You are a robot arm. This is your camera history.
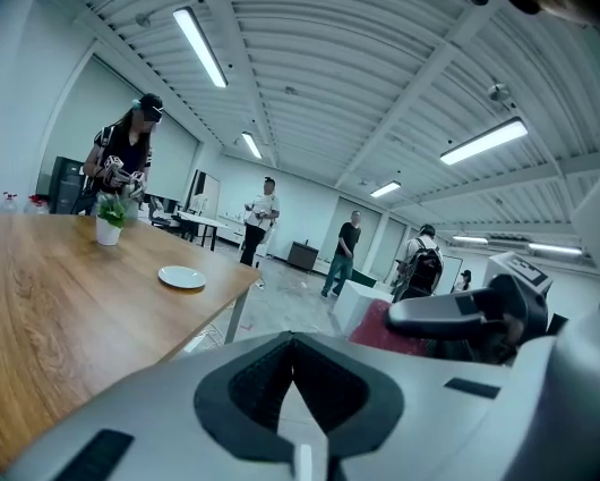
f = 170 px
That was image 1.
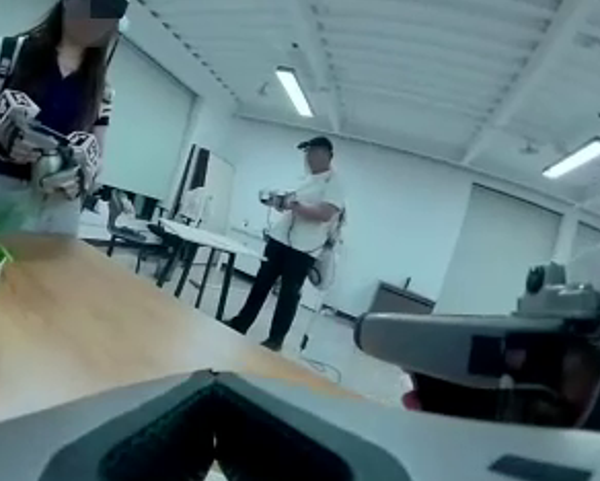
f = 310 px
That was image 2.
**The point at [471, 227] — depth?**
around 14.2ft

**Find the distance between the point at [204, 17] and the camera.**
around 9.0ft

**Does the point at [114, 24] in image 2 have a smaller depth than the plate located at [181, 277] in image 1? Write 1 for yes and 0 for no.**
0

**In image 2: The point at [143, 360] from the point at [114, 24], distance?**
around 2.9ft

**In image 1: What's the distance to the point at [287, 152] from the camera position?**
around 13.3ft

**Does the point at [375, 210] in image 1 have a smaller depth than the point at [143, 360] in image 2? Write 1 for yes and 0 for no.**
0

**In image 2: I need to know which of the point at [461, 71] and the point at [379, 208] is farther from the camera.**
the point at [379, 208]

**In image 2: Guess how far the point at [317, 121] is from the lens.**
around 15.3ft

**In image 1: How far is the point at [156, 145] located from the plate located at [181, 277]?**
around 13.3ft

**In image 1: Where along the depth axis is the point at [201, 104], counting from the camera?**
around 8.8ft

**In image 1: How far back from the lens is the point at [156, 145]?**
around 8.9ft

